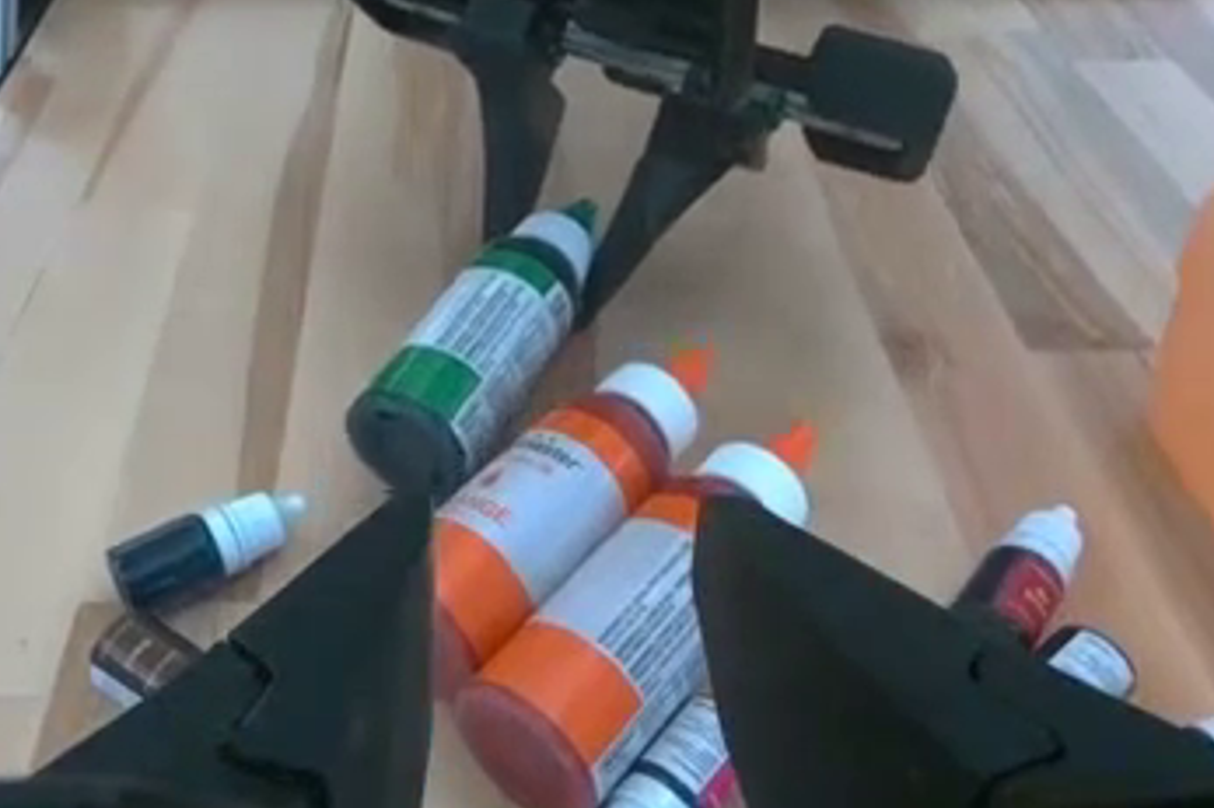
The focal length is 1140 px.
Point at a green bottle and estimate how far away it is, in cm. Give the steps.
Pixel: (463, 355)
Edge pixels: (434, 300), (538, 383)
Size in pixels = sqrt((538 - 434)^2 + (383 - 300)^2) = 133 px
Actual size: about 3.6 cm
Depth = focal length * actual size / size in pixels = 1140 * 3.6 / 133 = 30.9 cm
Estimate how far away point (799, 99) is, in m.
0.32
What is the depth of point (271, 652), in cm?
7.3
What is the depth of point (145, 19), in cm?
52.4
